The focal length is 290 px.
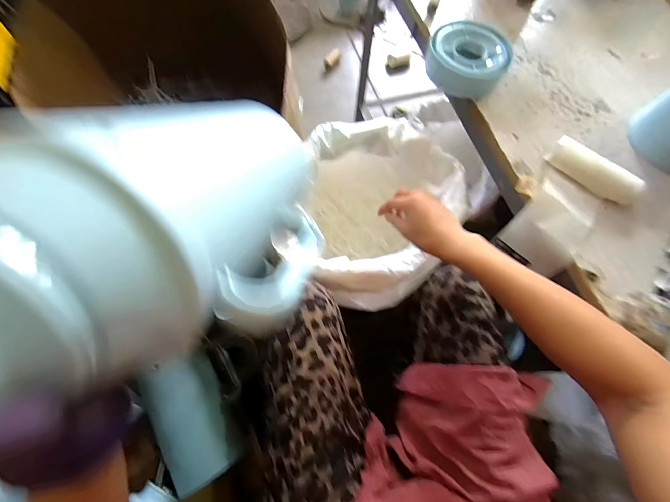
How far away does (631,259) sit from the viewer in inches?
17.39

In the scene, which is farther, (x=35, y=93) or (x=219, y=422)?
(x=35, y=93)

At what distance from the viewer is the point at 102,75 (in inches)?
33.57

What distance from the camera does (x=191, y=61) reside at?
0.994 m

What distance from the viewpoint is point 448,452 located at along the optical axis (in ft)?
1.374

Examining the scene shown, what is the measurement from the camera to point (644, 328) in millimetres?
386

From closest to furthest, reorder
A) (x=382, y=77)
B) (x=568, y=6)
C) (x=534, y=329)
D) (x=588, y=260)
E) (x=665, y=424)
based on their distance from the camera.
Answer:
(x=665, y=424) < (x=534, y=329) < (x=588, y=260) < (x=568, y=6) < (x=382, y=77)

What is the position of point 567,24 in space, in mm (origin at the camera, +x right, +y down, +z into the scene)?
(541, -526, 678)

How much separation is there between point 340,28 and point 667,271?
162.7 cm

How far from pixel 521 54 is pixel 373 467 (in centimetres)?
82.4

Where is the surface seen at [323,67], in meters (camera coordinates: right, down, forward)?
(-0.054, -0.870, 1.385)

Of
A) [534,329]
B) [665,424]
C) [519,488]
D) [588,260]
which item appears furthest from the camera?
[588,260]

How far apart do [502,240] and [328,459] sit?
43.9 centimetres

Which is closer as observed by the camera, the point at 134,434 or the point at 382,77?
the point at 134,434

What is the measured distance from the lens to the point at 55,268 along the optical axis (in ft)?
0.388

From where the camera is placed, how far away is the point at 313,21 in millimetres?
1521

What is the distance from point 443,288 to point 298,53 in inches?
55.09

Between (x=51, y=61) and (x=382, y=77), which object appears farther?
(x=382, y=77)

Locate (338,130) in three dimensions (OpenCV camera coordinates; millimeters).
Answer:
(6, -239, 578)

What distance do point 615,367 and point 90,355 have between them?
0.397 metres

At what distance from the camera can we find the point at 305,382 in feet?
1.342

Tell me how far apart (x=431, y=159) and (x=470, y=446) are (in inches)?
19.53

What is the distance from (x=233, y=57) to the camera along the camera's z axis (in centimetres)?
103.4
